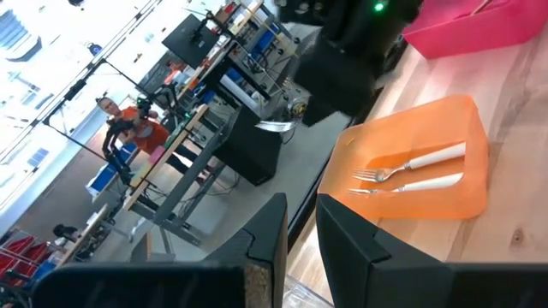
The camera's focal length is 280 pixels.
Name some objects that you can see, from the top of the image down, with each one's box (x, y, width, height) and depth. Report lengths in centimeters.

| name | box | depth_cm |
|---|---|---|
| pink plastic bin | [403, 0, 145, 58] | 41.8 |
| black computer monitor | [163, 15, 56, 53] | 297.2 |
| orange plastic tray | [319, 96, 169, 123] | 40.0 |
| black box | [214, 107, 68, 79] | 251.2 |
| fork with white handle | [353, 143, 113, 39] | 32.5 |
| fork with white handle | [349, 173, 114, 20] | 31.6 |

